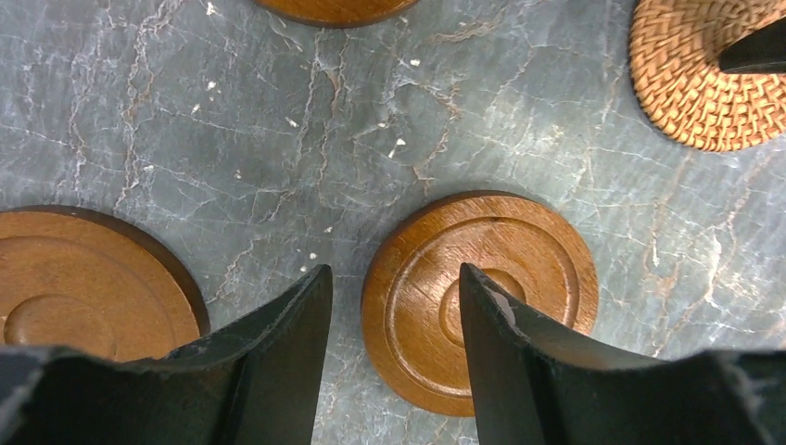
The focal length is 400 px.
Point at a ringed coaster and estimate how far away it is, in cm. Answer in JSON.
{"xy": [489, 229], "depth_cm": 17.0}
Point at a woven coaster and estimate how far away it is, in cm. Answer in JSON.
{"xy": [716, 110], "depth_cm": 17.3}
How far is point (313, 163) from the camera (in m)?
0.163
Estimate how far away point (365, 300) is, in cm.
17.1
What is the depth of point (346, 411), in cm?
19.6
